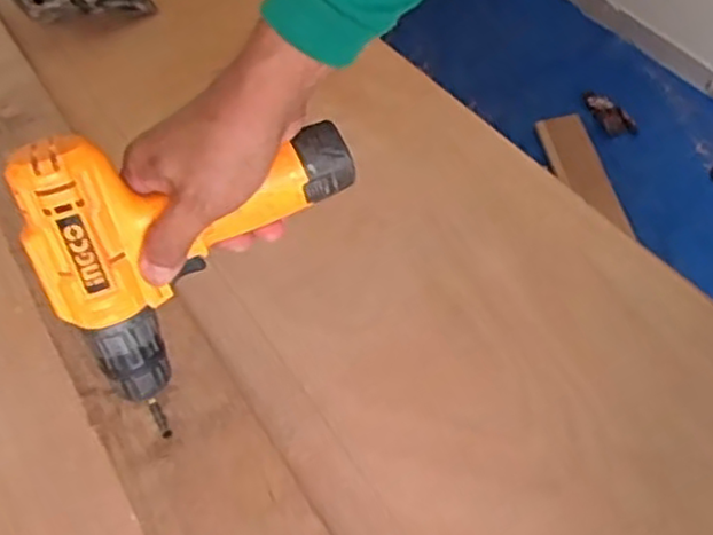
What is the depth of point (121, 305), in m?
0.48
